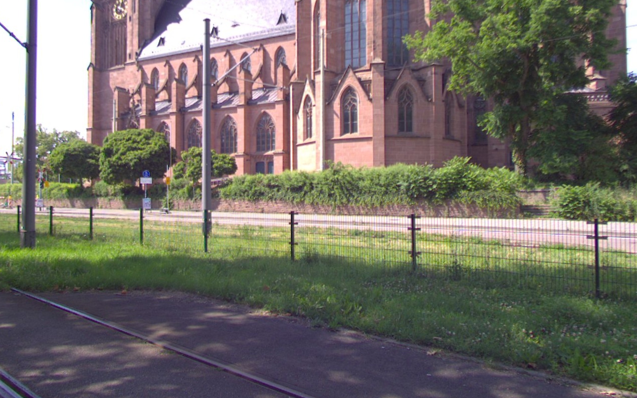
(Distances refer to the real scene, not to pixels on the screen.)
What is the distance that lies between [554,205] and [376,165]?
44.3ft

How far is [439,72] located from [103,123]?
176ft

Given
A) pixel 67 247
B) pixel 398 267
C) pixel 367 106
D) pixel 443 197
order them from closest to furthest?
pixel 398 267 → pixel 67 247 → pixel 443 197 → pixel 367 106

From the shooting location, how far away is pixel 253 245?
14.4 metres

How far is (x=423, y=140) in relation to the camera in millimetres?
41459

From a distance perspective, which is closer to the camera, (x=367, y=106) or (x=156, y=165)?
(x=367, y=106)

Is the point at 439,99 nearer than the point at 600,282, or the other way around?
the point at 600,282

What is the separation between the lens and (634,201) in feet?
93.1

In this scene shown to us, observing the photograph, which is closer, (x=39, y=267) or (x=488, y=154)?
(x=39, y=267)

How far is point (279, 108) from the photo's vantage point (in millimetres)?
54652

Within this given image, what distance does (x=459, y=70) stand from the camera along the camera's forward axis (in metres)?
37.1

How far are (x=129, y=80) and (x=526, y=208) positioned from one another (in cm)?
5845

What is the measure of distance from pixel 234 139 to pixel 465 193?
34595 mm

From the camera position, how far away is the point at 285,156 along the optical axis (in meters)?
55.1

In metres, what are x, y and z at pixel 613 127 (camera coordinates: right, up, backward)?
(19.38, 4.67, -35.47)

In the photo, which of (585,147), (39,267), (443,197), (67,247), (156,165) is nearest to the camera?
(39,267)

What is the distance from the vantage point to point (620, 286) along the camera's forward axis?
322 inches

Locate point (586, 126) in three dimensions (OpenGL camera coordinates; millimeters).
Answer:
(17835, 4763, -35773)

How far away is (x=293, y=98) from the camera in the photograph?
151 ft

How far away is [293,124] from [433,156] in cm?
1290

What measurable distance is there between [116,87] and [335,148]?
4630cm

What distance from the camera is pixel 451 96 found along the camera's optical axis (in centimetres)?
4397

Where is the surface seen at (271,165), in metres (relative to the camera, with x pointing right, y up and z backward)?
(-5.49, 3.71, -56.88)
